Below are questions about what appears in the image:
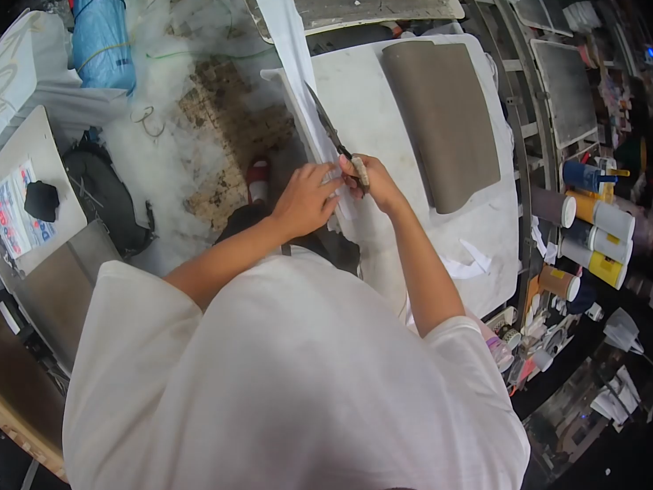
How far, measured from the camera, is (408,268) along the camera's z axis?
42.6cm

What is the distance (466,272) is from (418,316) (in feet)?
1.255

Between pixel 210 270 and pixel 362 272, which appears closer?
pixel 210 270

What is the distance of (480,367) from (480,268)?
19.62 inches

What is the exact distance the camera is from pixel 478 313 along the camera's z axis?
78.1 cm

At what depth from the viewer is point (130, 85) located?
0.860 meters

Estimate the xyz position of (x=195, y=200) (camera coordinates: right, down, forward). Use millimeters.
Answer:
(-641, -223, 1221)

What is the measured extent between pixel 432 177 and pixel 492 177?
0.230 meters

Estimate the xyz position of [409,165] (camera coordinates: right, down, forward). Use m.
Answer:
(0.187, -0.174, 0.569)

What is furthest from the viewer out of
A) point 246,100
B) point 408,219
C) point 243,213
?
point 246,100

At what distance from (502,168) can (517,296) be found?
1.839 ft

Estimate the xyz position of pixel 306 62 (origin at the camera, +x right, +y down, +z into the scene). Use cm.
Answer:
(-2.9, -35.3, 44.4)

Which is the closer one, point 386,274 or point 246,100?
point 386,274

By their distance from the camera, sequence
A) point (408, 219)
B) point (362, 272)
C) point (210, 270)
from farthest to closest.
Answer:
point (362, 272), point (408, 219), point (210, 270)

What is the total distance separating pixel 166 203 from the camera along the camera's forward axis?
3.850 ft

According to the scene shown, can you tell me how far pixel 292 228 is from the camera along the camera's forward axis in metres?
0.460

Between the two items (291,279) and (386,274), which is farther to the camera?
(386,274)

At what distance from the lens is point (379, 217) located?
60.3 centimetres

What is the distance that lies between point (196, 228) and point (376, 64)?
3.701ft

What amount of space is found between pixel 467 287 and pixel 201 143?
1247mm

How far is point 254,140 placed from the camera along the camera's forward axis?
3.935 ft

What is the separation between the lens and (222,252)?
1.302ft

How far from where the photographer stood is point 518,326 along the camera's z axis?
2.961 ft
